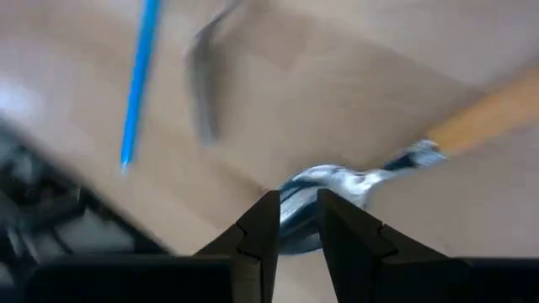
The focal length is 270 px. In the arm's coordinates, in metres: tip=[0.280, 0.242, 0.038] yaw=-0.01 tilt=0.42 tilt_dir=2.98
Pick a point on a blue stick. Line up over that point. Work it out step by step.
Blue stick: pixel (150, 13)
Going straight down, the gripper lands at: (319, 171)
Error right in the picture ≈ -0.109 m
Error up in the picture ≈ 0.083 m
Picture right, in the arm's axes = (cos(yaw), sin(yaw)) = (cos(-0.01), sin(-0.01)) = (1.000, -0.010)
Picture up, in the arm's axes = (-sin(yaw), cos(yaw)) = (0.010, 1.000)
Move = error right * picture right + error up * picture up = -0.109 * (1.000, -0.010) + 0.083 * (0.010, 1.000) = (-0.108, 0.084) m
Goal = tip + move = (0.280, 0.242) + (-0.108, 0.084) = (0.172, 0.326) m
Length of the move = sqrt((-0.108)^2 + 0.084^2) = 0.137 m
Already lined up (within 0.02 m)? 0.137 >= 0.02, so no
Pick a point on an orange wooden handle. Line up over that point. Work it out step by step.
Orange wooden handle: pixel (506, 110)
Going straight down, the gripper lands at: (319, 171)
Error right in the picture ≈ 0.074 m
Error up in the picture ≈ 0.035 m
Picture right, in the arm's axes = (cos(yaw), sin(yaw)) = (cos(-0.01), sin(-0.01)) = (1.000, -0.010)
Picture up, in the arm's axes = (-sin(yaw), cos(yaw)) = (0.010, 1.000)
Move = error right * picture right + error up * picture up = 0.074 * (1.000, -0.010) + 0.035 * (0.010, 1.000) = (0.074, 0.034) m
Goal = tip + move = (0.280, 0.242) + (0.074, 0.034) = (0.354, 0.276) m
Length of the move = sqrt(0.074^2 + 0.034^2) = 0.081 m
Already lined up (within 0.02 m)? 0.081 >= 0.02, so no
